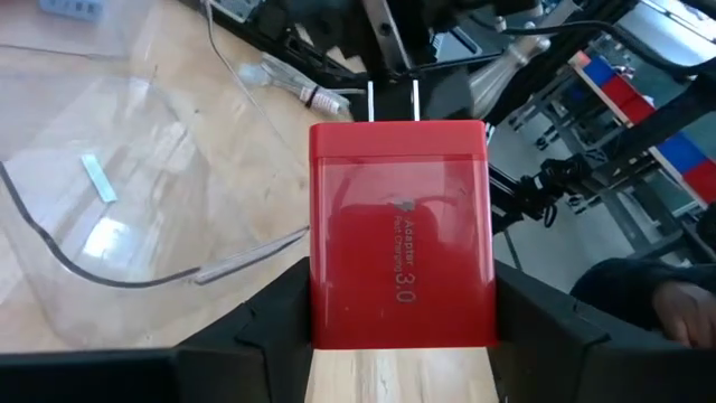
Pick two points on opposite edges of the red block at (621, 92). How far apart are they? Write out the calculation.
Actual span ≈ 24.6 cm
Opposite edges: (610, 81), (629, 100)
Apparent span = √((629 - 610)² + (100 - 81)²) = 27 px
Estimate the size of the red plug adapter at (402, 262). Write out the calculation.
Actual span ≈ 5.6 cm
Opposite edges: (399, 123), (404, 348)
Apparent span = √((404 - 399)² + (348 - 123)²) = 225 px
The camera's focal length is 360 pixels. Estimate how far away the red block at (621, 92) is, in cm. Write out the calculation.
Depth = focal length · actual span / apparent span = 360 · 24.6 / 27 = 328.0 cm
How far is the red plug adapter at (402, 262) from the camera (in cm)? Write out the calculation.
Depth = focal length · actual span / apparent span = 360 · 5.6 / 225 = 9.0 cm
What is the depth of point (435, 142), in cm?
9.4
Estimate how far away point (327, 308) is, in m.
0.088
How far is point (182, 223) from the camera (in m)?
0.289
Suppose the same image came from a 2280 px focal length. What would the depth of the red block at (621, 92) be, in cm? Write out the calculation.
Depth = focal length · actual span / apparent span = 2280 · 24.6 / 27 = 2077.3 cm
